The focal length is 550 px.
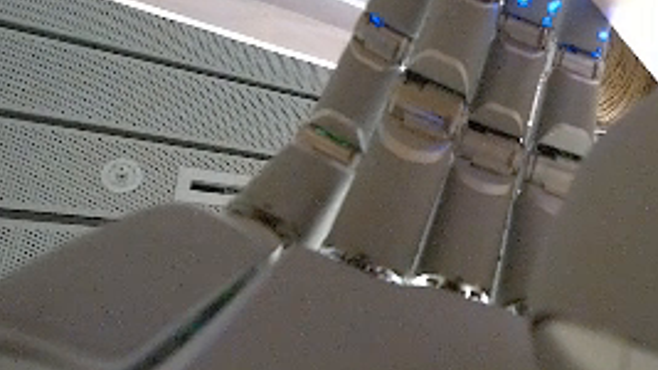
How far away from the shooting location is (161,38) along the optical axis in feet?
5.201

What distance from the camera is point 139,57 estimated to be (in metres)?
1.554

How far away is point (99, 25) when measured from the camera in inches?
61.07

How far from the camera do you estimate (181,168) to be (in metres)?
1.495

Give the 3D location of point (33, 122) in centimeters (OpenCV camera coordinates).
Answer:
(-58.5, -13.1, 144.7)

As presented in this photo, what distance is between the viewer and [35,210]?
1.392 m

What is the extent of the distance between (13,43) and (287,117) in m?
0.576

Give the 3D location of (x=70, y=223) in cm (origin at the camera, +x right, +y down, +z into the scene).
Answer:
(-49.8, 6.8, 140.0)

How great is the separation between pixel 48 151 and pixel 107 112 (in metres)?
0.137

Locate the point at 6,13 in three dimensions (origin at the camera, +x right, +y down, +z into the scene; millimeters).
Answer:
(-663, -357, 1506)

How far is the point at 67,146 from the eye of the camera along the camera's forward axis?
144.8 centimetres

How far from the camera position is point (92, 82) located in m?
1.504

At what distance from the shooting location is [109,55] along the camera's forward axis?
153.8 cm

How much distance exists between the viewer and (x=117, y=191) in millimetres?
1444
